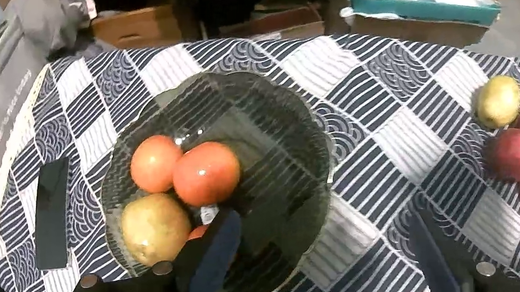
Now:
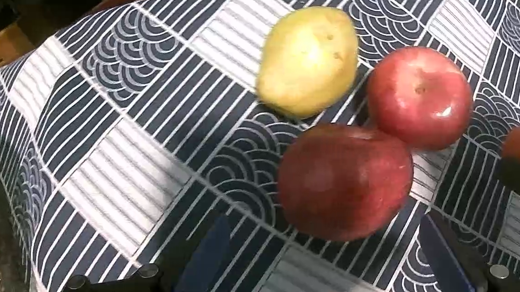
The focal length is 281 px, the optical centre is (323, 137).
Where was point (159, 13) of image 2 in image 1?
[415, 52]
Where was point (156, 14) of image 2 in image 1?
[413, 52]
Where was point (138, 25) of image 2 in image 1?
[402, 55]
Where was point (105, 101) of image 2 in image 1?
[390, 95]
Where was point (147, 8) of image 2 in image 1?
[406, 47]
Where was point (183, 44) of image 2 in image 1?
[431, 76]
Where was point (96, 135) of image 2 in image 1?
[389, 112]
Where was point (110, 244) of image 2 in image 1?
[403, 175]
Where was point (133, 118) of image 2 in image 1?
[410, 109]
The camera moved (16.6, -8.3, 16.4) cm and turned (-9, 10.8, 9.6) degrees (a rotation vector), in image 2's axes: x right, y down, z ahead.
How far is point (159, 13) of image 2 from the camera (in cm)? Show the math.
Same point in image 1: (415, 52)
Lens distortion: too large to triangulate
Depth ~ 18.4 cm
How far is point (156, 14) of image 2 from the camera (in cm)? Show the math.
Same point in image 1: (413, 52)
Lens distortion: too large to triangulate
Depth ~ 18.4 cm
